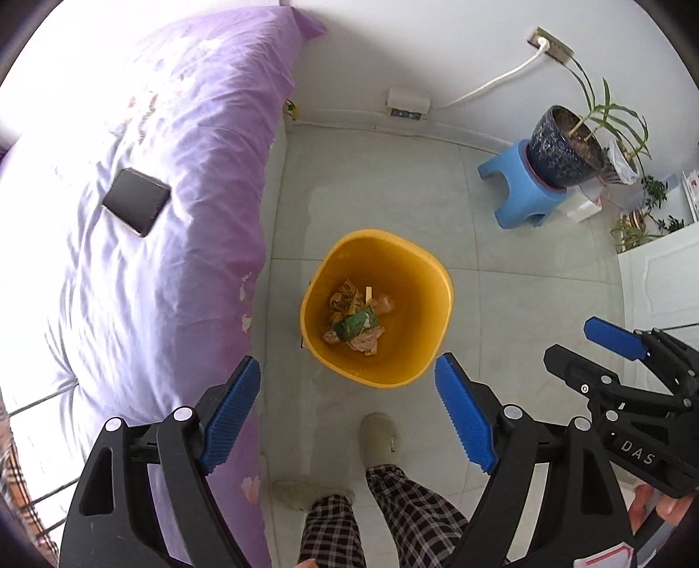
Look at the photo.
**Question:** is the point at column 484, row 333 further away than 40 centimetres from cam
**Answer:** yes

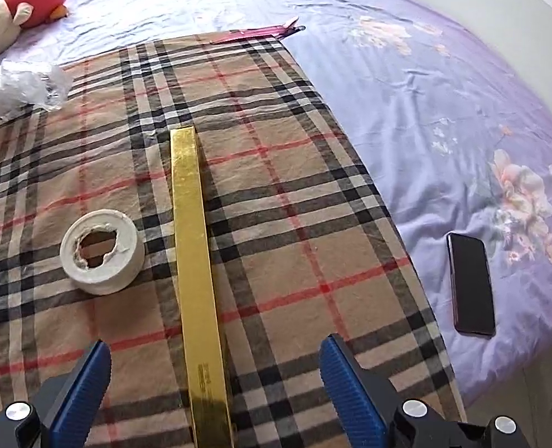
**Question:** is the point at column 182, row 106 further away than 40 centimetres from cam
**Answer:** no

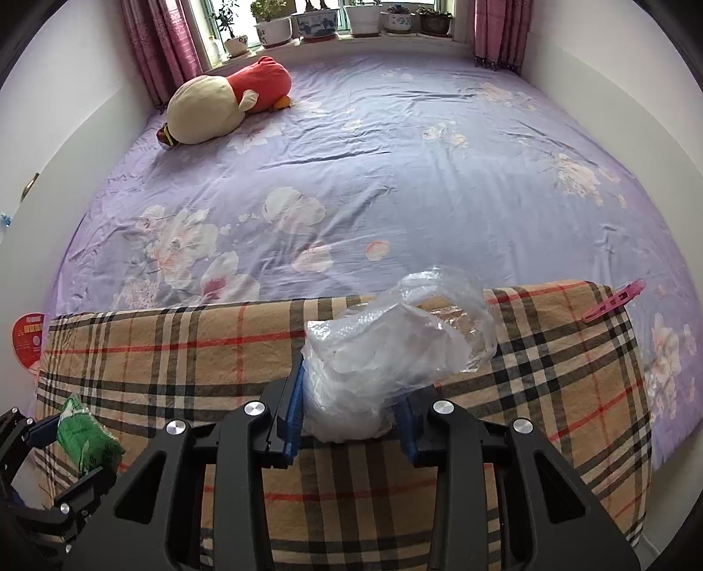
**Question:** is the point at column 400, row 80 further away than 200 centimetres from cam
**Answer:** no

